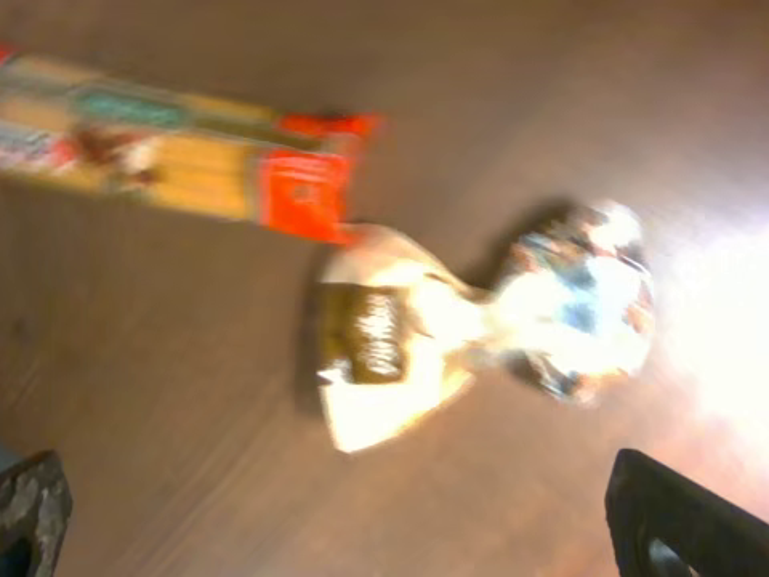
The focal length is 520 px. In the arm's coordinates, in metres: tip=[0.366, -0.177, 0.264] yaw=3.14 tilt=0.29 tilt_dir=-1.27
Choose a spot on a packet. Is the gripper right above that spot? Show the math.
Packet: at (20, 114)
Going straight down, the gripper lands at: (377, 286)
Offset right in the image ≈ -0.228 m
Offset up in the image ≈ 0.107 m
Image right, in the arm's axes = (cos(yaw), sin(yaw)) = (cos(3.14), sin(3.14)) = (-1.000, 0.002)
Image up, in the arm's axes = (-sin(yaw), cos(yaw)) = (-0.002, -1.000)
Move = offset right × image right + offset up × image up = -0.228 × (-1.000, 0.002) + 0.107 × (-0.002, -1.000) = (0.228, -0.107) m
New position = tip + move = (0.366, -0.177) + (0.228, -0.107) = (0.594, -0.284) m
Distance to move = √(0.228² + (-0.107)²) = 0.252 m
Lined up (within 0.02 m)? 0.252 ≥ 0.02, so no
